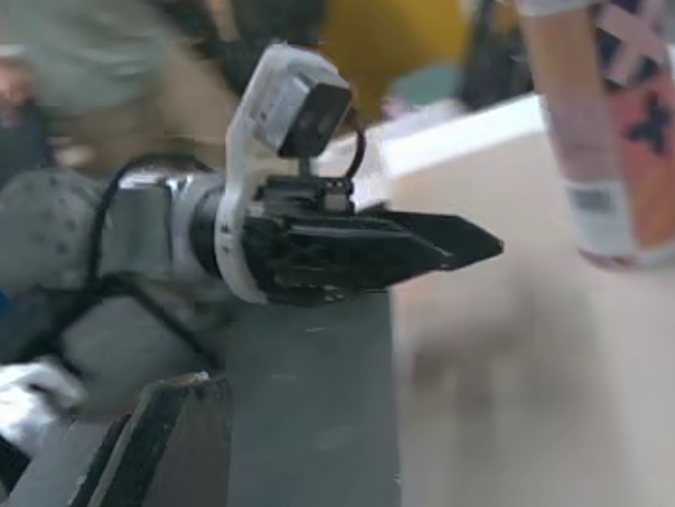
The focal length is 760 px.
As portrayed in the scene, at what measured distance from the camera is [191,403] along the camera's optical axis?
0.086 m

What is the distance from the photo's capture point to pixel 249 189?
0.388 meters

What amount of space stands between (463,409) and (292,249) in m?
0.120

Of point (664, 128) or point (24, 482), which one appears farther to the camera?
point (664, 128)

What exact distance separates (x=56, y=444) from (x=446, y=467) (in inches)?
8.74

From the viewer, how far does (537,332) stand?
333 mm

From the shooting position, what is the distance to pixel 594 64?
0.330 metres

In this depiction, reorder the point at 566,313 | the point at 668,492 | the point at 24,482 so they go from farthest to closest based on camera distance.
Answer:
1. the point at 566,313
2. the point at 668,492
3. the point at 24,482

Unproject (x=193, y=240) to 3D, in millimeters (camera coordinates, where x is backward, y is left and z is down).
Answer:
(-404, 74, -6)

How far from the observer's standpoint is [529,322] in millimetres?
341

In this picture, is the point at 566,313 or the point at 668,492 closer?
the point at 668,492

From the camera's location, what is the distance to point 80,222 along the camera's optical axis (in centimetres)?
42.6

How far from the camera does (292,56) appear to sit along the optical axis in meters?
0.376

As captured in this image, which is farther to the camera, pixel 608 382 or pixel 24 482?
pixel 608 382

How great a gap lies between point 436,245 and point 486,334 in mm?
48

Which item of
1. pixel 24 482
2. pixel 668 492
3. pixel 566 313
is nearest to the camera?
pixel 24 482

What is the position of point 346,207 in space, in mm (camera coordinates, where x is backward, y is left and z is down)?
(-382, -4, -22)

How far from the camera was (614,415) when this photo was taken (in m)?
0.270

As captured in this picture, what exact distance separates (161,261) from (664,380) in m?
0.264

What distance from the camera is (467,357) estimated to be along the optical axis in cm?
33.5

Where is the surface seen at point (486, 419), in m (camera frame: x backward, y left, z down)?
(-0.294, -0.059, 0.066)

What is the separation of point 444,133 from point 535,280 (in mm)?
290

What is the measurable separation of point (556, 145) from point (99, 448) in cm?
32.4
